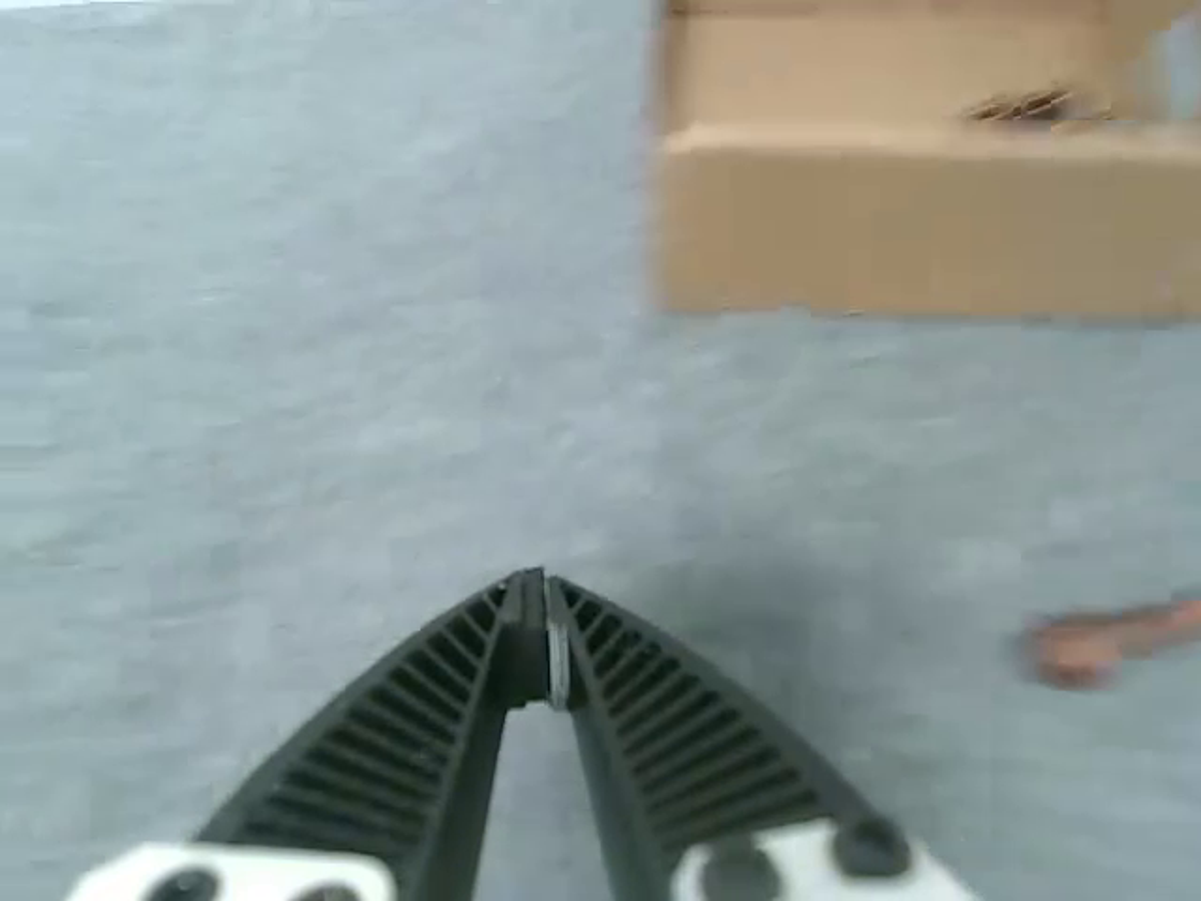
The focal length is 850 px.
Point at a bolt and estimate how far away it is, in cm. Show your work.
Location: (1113, 642)
Endpoints: (1106, 611), (1117, 674)
Size in pixels = sqrt((1117 - 1106)**2 + (674 - 611)**2) = 64 px
True size ~ 1.5 cm
Distance = focal length * true size / size in pixels = 850 * 1.5 / 64 = 19.9 cm
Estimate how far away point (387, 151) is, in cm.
23.9
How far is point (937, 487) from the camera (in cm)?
21.7
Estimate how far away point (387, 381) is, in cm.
21.3
